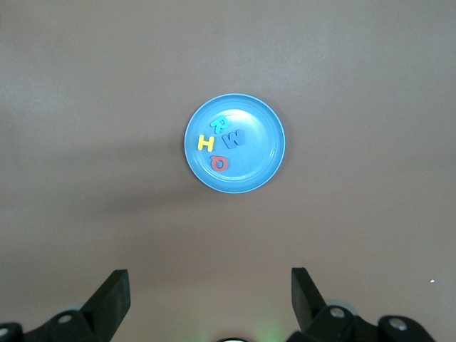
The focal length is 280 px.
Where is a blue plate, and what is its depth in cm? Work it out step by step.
Position in the image: (235, 135)
Edge pixels: (184, 143), (284, 143)
Apparent span = 284 − 184 = 100 px
Physical span ≈ 19.6 cm
Distance from the camera = focal length × physical span / apparent span = 280 × 19.6 / 100 = 54.9 cm
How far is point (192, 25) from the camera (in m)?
0.51
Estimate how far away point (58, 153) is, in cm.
56.2
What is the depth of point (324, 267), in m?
0.63
